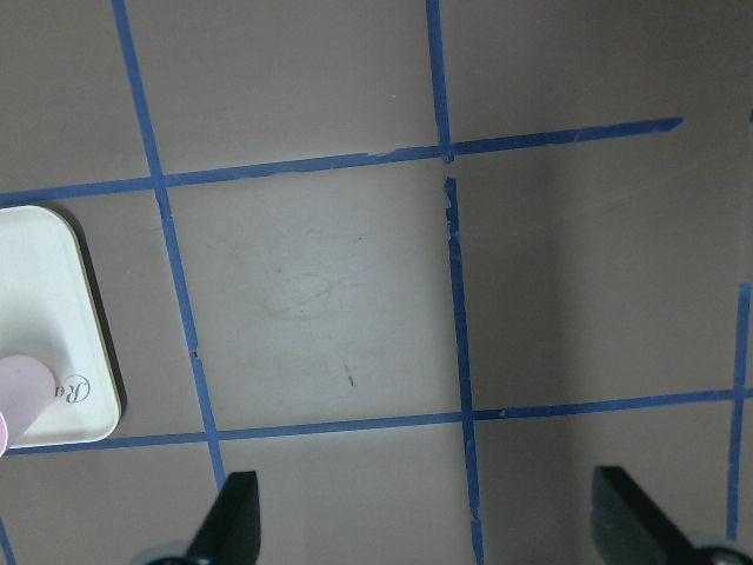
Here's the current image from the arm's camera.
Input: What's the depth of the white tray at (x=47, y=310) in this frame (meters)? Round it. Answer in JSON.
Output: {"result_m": 0.49}
